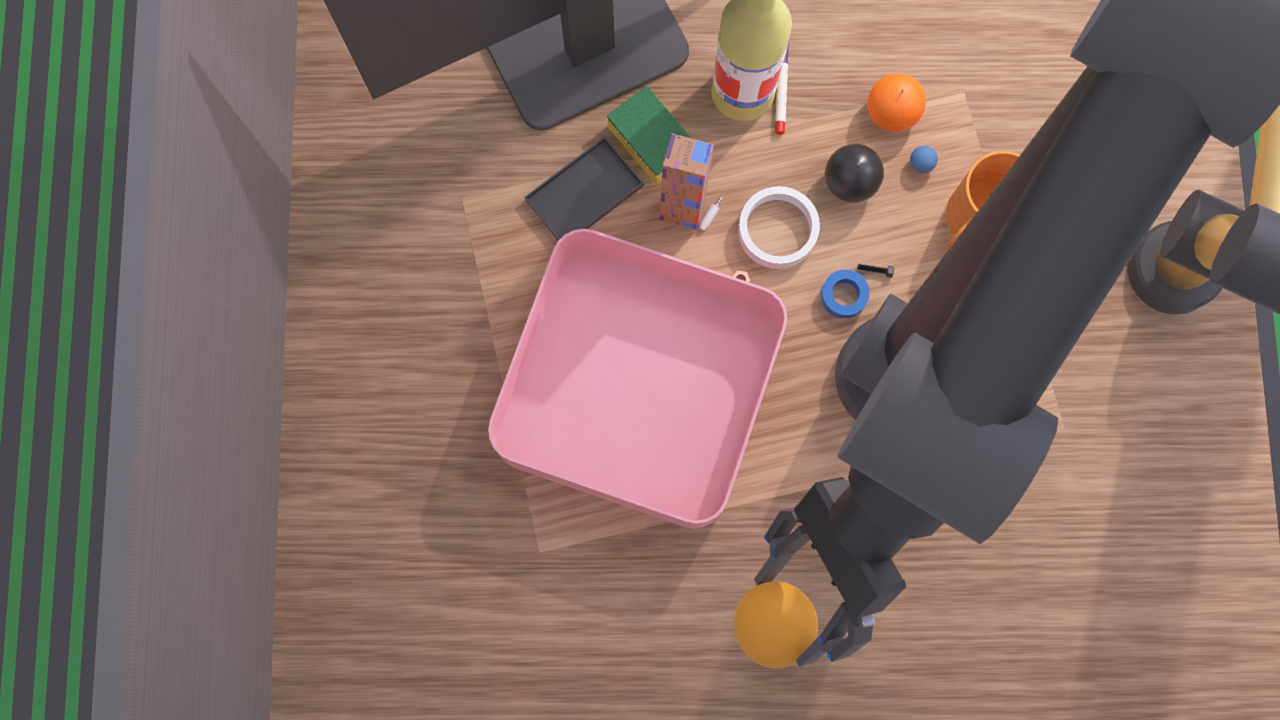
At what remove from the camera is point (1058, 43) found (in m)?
1.641

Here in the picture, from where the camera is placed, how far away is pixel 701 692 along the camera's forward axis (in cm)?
149.1

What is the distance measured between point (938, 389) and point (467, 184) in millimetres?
835

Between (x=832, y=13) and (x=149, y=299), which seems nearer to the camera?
(x=149, y=299)

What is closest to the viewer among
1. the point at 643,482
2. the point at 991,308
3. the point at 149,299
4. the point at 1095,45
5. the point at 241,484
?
the point at 1095,45

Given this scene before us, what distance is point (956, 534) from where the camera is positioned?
152.5 cm

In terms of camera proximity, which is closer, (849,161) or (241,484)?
(241,484)

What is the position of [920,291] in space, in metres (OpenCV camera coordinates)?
(0.268, -0.065, 1.294)

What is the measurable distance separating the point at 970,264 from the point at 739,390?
0.452m

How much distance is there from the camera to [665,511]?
57.24 inches

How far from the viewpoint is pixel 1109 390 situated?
155.8 centimetres

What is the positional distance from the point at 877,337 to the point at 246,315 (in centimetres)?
65.9

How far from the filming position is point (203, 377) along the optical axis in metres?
1.270

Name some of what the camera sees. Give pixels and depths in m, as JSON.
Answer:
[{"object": "bolt", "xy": [877, 269], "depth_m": 1.576}]

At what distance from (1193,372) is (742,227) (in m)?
0.545

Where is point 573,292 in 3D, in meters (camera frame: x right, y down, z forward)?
(-0.077, -0.078, 1.576)

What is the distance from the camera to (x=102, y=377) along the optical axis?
2329 millimetres

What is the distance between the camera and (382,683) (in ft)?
4.896
